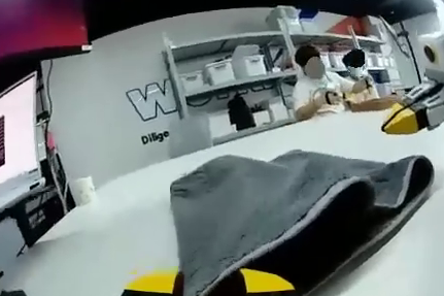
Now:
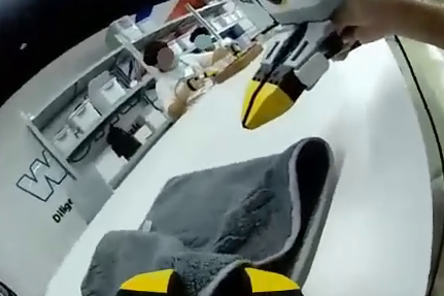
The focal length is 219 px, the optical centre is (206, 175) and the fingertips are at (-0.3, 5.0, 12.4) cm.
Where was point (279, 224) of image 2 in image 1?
[387, 198]
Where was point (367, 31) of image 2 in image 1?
out of view
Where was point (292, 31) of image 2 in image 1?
[433, 85]
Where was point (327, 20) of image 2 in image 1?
out of view
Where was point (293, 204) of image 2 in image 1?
[402, 189]
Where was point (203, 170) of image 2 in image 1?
[320, 154]
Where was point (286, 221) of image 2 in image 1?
[394, 197]
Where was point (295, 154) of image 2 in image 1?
[413, 160]
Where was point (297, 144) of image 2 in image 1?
[416, 156]
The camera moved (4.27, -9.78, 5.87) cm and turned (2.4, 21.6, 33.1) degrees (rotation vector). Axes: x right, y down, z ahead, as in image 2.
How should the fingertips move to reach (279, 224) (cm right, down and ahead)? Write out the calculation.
Match in image 1: (387, 198)
Lens distortion: too large to triangulate
Depth by eye ~ 17.1 cm
Right of the camera ~ 6.0 cm
Down from the camera ~ 4.0 cm
From the fingertips = (right, down, depth) - fingertips = (6.0, 4.0, 17.1) - (-0.3, 5.0, 12.4) = (6.3, -1.0, 4.7) cm
Would the fingertips close on that exact spot? no
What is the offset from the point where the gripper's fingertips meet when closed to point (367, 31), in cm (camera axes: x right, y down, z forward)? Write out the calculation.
Match in image 1: out of view, so can't triangulate
Depth by eye ~ 14.1 cm
Right of the camera ~ 16.5 cm
Down from the camera ~ -14.8 cm
From the fingertips = (right, down, depth) - fingertips = (16.5, -14.8, 14.1) - (-0.3, 5.0, 12.4) = (16.8, -19.8, 1.7) cm
Would the fingertips close on that exact spot? no
